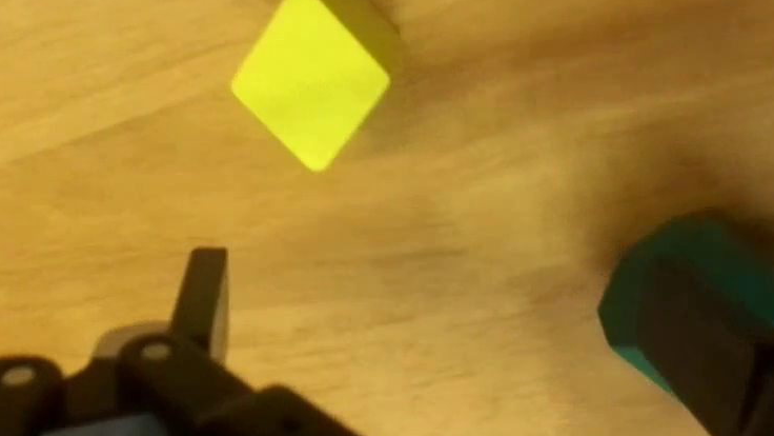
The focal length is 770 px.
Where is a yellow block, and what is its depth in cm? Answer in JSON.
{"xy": [310, 79], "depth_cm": 16.6}
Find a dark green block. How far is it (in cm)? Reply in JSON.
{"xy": [731, 262], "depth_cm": 17.5}
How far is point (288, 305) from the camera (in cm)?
23.4
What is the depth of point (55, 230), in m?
0.238
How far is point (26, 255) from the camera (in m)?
0.244
